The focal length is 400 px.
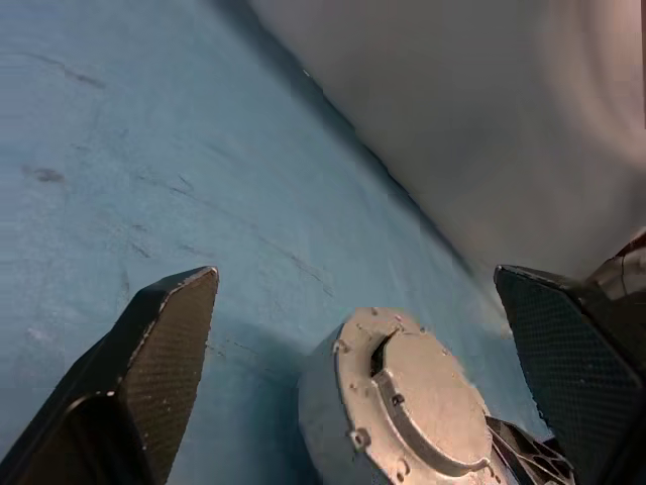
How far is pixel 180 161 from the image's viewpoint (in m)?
0.205

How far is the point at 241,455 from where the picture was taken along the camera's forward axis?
5.87 inches

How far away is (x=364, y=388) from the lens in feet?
0.433

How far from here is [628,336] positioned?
65 millimetres

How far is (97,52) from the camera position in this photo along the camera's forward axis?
18.7 cm

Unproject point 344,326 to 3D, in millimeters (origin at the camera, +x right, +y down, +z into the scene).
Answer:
(9, 33, 157)

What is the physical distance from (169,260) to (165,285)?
9.3 cm

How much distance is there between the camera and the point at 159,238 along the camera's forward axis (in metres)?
0.167

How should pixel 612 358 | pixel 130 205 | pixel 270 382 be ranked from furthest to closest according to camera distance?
pixel 270 382 → pixel 130 205 → pixel 612 358

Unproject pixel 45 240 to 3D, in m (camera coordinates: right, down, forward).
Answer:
(-0.088, -0.001, 0.125)

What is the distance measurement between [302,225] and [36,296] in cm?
19.5

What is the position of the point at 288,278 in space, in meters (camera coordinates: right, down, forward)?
(-0.021, 0.021, 0.244)

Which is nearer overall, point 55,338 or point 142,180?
point 55,338

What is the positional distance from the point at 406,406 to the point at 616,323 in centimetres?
7.3

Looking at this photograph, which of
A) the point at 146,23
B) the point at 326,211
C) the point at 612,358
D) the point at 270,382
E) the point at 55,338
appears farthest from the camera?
the point at 326,211

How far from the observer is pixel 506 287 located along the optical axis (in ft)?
0.338

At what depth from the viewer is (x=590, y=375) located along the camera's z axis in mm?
70

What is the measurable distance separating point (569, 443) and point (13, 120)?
0.183 m

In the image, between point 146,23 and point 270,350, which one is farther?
point 146,23

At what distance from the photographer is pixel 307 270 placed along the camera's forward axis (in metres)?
0.269

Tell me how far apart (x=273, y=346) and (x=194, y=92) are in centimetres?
16.4

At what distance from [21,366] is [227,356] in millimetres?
78

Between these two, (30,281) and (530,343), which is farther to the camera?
(30,281)
